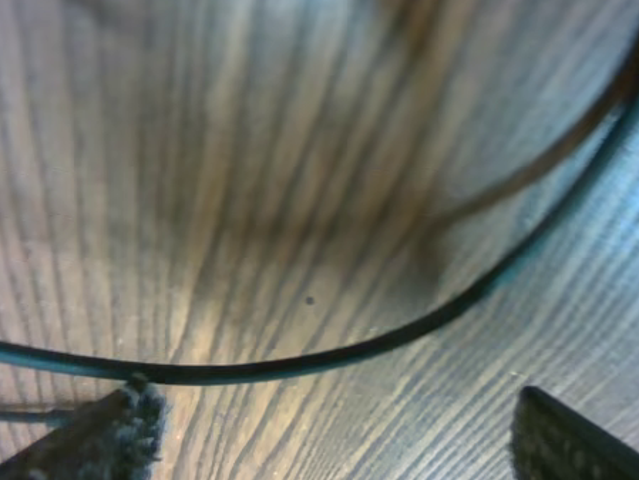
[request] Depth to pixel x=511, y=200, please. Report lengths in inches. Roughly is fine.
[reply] 4 inches
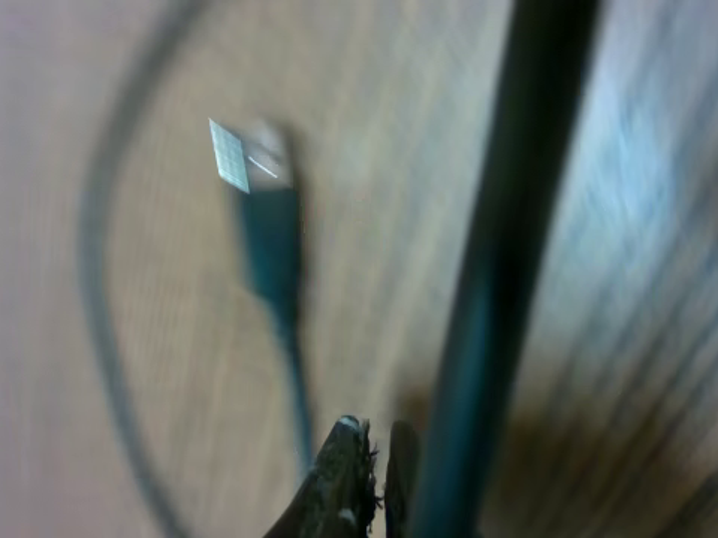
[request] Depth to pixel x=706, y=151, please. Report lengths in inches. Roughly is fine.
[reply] 3 inches
